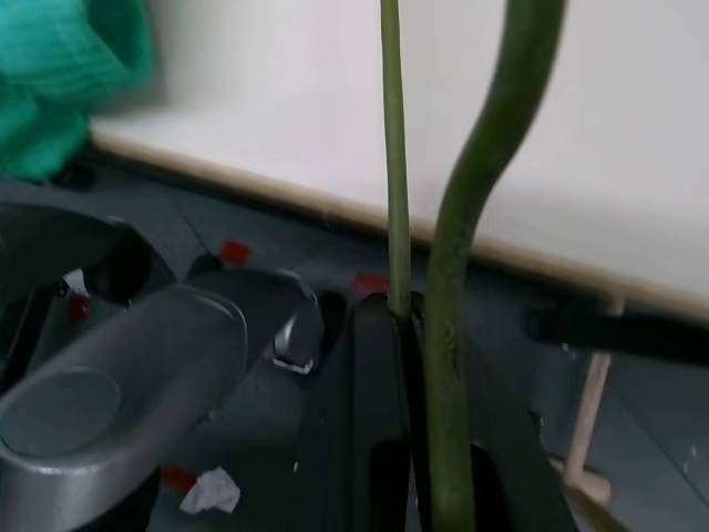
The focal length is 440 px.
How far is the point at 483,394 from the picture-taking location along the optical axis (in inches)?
2.54

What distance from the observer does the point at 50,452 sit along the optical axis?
8.29 inches

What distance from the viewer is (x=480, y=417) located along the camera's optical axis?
61 mm

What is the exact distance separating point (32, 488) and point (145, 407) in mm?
59

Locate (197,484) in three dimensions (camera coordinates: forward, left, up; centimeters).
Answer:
(85.7, 30.6, -42.9)

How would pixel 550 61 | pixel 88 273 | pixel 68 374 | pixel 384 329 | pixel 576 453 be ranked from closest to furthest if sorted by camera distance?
pixel 550 61 < pixel 384 329 < pixel 68 374 < pixel 88 273 < pixel 576 453

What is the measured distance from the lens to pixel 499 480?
0.056 meters

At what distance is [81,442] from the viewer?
217mm

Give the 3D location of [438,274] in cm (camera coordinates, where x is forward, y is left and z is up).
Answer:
(6.1, -1.2, -0.1)

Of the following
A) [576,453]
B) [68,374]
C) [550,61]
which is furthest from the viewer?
[576,453]

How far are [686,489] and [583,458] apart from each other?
208 mm

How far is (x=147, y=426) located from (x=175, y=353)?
49 mm

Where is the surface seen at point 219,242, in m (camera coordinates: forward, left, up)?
(0.827, 0.251, 0.047)

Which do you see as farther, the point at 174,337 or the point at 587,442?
the point at 587,442

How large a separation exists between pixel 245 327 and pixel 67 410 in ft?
0.451

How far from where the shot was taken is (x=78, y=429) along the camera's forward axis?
0.719 feet

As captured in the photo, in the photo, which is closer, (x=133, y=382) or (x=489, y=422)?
(x=489, y=422)

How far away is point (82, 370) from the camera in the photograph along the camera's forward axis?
0.236m

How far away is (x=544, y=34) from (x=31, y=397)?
27.1 cm

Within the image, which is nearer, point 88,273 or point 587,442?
point 88,273

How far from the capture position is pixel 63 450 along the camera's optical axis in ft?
0.697

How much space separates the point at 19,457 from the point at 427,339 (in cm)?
23.7

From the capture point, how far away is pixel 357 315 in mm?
82
